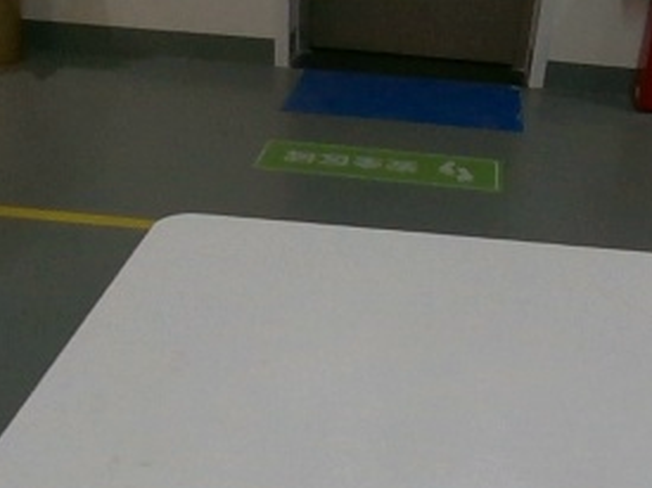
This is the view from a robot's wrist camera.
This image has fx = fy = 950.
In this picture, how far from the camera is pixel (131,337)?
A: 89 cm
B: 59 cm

B

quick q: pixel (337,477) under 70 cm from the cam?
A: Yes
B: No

A

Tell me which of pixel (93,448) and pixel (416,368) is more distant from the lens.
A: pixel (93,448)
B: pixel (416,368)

B

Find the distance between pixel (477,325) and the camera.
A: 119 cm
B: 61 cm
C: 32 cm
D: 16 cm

B

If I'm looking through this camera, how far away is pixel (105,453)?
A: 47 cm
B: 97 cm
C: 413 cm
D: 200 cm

A

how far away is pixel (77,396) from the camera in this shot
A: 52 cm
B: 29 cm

A

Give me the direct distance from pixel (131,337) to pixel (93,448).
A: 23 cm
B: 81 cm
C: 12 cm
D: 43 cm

C

